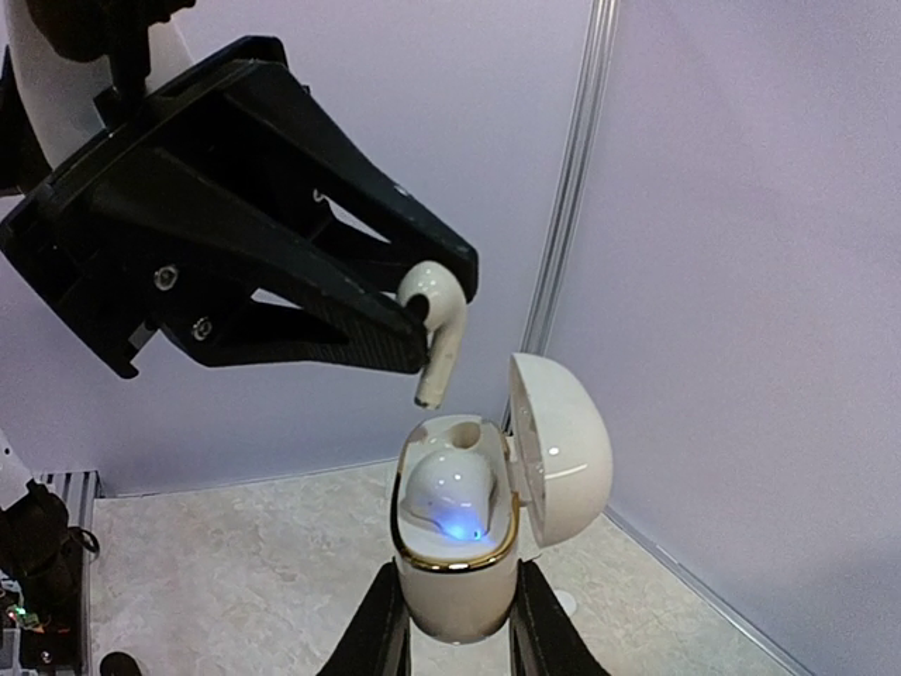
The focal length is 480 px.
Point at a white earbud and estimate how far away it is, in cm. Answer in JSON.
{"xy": [430, 280], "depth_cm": 9.3}
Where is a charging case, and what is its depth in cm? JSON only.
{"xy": [552, 471], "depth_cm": 7.2}
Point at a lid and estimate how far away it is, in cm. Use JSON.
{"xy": [561, 442], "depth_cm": 7.5}
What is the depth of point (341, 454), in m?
0.746
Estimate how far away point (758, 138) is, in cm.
48.4
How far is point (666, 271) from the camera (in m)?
0.629
